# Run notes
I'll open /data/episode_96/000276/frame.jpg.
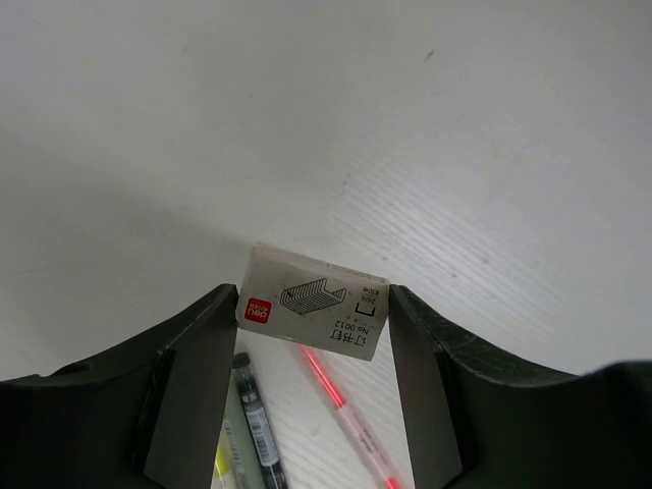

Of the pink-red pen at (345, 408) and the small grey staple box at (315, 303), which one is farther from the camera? The pink-red pen.
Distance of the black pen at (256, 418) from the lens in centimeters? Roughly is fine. About 20 cm.
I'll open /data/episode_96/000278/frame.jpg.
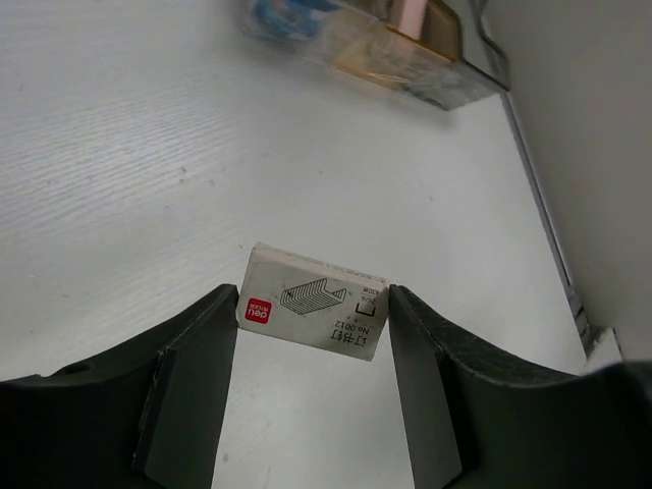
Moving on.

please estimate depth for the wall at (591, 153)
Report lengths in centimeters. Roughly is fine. About 48 cm.
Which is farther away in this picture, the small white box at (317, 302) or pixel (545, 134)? Pixel (545, 134).
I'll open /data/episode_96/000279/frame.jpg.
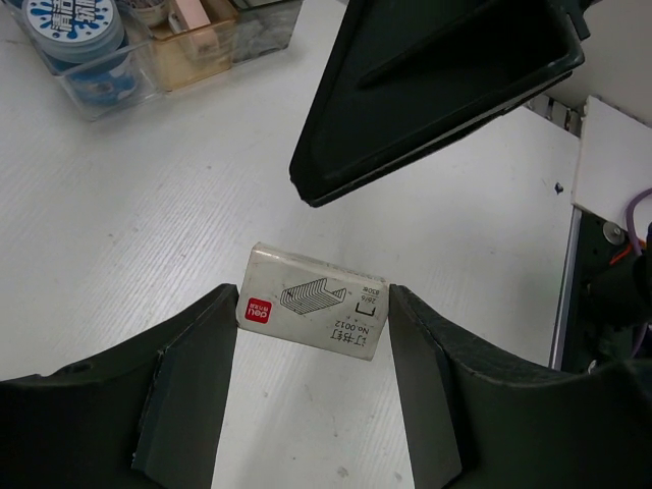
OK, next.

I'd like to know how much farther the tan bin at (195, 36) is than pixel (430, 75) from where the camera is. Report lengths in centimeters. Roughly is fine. About 22 cm.
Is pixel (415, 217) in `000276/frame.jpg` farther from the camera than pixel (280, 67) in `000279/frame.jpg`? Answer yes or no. No.
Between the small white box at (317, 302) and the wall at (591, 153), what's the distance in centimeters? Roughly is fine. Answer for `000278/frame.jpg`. About 49 cm.
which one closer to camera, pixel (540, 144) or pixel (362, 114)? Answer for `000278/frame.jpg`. Pixel (362, 114).
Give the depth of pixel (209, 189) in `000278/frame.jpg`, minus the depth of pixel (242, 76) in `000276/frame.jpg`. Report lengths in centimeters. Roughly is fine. 5 cm.
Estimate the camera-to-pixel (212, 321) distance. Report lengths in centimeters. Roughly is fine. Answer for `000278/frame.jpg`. About 11 cm.
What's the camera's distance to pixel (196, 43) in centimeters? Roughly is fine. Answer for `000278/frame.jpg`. About 25 cm.
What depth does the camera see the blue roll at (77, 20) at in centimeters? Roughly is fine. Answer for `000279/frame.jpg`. About 29 cm.
